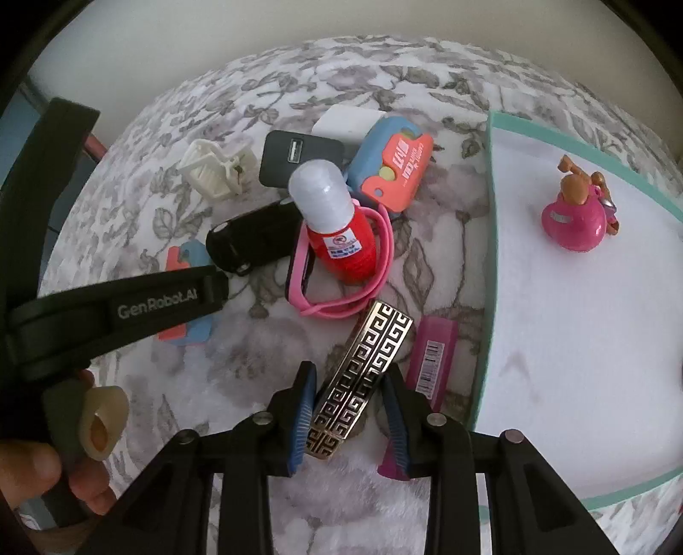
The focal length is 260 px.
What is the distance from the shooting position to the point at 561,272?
117 mm

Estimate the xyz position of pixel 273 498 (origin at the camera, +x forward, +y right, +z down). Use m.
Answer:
(0.117, -0.042, 0.114)

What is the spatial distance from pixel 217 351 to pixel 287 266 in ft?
0.231

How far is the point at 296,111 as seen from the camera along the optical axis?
0.686 feet

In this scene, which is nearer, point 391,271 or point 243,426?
point 243,426

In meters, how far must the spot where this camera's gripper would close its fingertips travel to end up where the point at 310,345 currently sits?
0.026

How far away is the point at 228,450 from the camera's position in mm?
66

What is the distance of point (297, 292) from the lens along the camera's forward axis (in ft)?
0.412

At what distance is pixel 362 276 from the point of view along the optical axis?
134 millimetres

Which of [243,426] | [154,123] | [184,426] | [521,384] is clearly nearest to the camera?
[243,426]

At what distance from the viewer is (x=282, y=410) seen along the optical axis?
85mm

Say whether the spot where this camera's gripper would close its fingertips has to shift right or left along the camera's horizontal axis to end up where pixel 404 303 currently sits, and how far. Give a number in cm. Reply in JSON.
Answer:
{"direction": "right", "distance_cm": 2.9}

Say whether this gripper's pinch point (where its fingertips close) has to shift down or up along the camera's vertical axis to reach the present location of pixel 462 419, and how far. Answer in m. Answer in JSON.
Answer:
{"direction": "down", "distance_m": 0.023}

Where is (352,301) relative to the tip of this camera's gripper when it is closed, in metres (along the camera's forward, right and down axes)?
(0.001, 0.002, -0.036)

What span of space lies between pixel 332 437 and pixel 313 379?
0.029m

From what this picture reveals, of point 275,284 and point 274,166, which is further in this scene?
point 275,284

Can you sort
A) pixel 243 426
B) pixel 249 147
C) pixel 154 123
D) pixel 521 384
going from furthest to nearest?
pixel 154 123 > pixel 249 147 > pixel 521 384 > pixel 243 426

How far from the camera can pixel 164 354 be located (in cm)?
15.9

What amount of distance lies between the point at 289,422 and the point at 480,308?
108mm

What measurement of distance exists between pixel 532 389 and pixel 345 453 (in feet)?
0.338

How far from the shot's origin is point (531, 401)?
0.104 m

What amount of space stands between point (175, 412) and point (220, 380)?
51mm

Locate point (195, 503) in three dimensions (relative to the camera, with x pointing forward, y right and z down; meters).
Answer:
(0.044, -0.039, 0.052)

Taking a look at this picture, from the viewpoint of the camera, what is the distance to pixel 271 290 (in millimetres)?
154

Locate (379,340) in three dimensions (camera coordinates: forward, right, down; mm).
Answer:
(116, 15, 18)

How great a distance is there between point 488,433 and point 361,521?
8.2 cm
